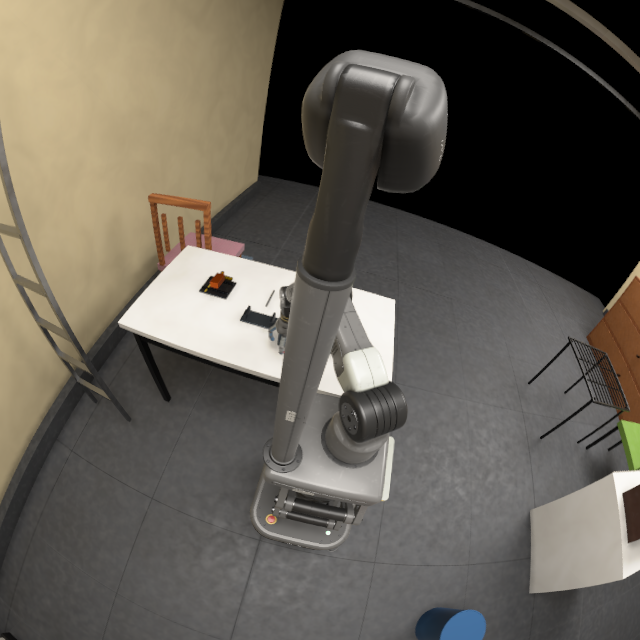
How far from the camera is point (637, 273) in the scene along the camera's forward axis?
2.967 meters

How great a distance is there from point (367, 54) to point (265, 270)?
4.341 feet

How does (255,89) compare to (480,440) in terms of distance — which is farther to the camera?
(255,89)

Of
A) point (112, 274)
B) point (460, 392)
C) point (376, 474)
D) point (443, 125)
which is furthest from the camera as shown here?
point (460, 392)

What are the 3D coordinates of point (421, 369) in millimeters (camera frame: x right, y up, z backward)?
(763, -372, -2123)

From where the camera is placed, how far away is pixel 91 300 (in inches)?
58.97

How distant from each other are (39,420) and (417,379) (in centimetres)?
255.3

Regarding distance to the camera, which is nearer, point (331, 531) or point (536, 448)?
point (331, 531)

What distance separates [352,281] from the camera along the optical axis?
0.248 metres

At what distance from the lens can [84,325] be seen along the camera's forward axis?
4.842 feet

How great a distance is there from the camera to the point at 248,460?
1.456 meters

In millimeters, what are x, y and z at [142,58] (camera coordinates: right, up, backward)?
(-1061, 1563, -1045)

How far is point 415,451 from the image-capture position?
5.421ft

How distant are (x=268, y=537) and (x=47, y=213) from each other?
1.847 metres

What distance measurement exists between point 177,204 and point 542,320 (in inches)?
154.97

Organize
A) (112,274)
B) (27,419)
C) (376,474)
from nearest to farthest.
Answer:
(376,474) < (27,419) < (112,274)

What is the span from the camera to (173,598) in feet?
2.747

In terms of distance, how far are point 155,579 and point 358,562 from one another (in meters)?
1.027

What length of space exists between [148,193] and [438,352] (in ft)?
8.352

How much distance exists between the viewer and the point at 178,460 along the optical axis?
4.464ft

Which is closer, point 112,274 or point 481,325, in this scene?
point 112,274

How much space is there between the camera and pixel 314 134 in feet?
0.610

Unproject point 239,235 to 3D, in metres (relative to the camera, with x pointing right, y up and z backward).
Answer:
(-0.837, 0.879, -2.924)
